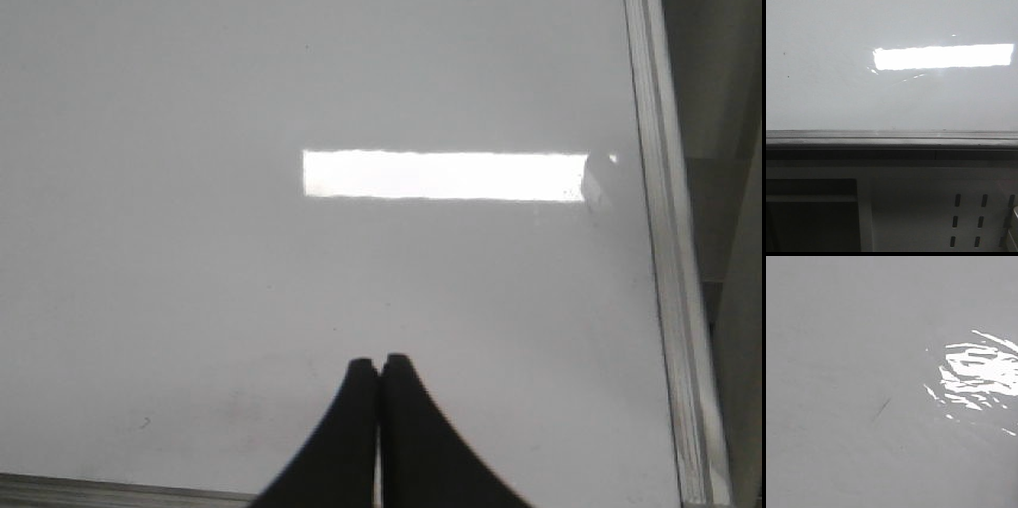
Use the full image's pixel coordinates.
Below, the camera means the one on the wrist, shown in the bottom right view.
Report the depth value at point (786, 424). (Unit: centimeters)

29.7 centimeters.

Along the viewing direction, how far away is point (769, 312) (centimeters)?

33.0 centimeters.

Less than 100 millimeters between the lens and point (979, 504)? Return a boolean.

False

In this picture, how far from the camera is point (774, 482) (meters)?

0.281 meters.

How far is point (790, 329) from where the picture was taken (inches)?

12.8 inches.

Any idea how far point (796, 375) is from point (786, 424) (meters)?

0.031 meters.

